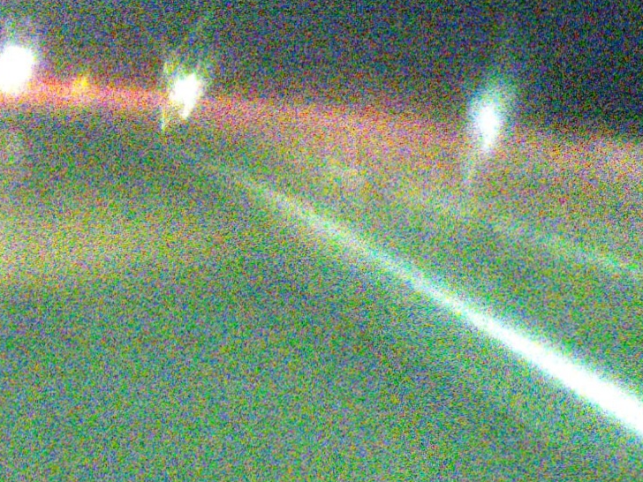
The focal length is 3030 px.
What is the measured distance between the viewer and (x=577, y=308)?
1938cm

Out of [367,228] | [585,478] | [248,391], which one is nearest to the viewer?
[585,478]

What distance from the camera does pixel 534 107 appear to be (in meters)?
26.1

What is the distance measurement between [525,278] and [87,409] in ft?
29.4

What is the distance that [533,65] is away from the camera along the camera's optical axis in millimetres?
26144

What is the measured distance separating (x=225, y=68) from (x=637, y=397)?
200ft

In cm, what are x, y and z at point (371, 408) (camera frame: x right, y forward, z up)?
(22, 1376, -75)

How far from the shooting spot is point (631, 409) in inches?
561

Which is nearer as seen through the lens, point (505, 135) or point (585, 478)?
point (585, 478)

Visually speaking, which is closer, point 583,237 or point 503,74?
point 583,237

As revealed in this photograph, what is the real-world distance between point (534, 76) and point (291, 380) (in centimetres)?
1122

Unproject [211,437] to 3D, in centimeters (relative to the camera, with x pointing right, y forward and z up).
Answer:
(-47, 1289, -83)

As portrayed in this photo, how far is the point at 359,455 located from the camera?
1223 cm

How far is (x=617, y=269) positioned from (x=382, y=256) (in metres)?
7.03

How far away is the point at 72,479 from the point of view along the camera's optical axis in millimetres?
11126

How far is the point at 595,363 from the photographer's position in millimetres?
16026

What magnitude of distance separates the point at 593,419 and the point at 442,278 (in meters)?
9.15

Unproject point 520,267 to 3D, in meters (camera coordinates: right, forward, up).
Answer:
(1.44, 22.06, -0.19)

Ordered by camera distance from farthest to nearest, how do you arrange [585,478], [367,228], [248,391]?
[367,228] > [248,391] > [585,478]

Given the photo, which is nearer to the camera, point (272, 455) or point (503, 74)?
point (272, 455)

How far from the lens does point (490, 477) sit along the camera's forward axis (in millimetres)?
11506

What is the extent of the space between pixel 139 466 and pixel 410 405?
2.30 m

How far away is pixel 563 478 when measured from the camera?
38.2 ft
